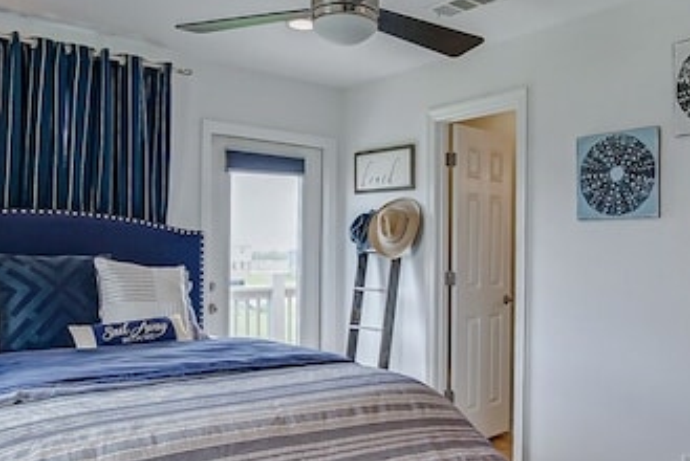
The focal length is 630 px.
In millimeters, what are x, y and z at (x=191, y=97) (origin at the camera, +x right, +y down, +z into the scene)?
(-948, -829, 4067)

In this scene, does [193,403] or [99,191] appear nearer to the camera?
[193,403]

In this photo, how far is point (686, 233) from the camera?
8.96ft

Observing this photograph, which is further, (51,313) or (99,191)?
(99,191)

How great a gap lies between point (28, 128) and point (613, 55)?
3.01 metres

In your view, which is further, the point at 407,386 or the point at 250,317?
the point at 250,317

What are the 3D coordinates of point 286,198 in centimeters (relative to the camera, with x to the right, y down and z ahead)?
(-40, -23, 452)

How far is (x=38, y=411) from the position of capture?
1.68 metres

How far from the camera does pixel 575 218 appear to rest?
3.19 metres

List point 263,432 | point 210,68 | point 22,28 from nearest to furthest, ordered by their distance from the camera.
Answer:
point 263,432, point 22,28, point 210,68

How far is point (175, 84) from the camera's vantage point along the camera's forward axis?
158 inches

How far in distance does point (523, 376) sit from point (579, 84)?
5.18 feet

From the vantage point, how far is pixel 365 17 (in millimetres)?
2191

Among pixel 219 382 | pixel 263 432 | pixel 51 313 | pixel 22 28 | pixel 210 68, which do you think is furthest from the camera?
pixel 210 68

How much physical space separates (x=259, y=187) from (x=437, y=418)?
2.65m

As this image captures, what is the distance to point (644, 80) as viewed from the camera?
115 inches

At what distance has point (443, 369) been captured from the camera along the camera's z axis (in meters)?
3.98

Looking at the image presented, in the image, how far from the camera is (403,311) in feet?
13.7

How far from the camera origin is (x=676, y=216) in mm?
2774

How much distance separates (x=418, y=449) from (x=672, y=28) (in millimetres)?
2208

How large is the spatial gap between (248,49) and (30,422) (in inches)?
107

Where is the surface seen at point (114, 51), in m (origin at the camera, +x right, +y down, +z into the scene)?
(-1.32, -1.03, 3.80)

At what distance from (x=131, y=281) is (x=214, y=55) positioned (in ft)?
5.18
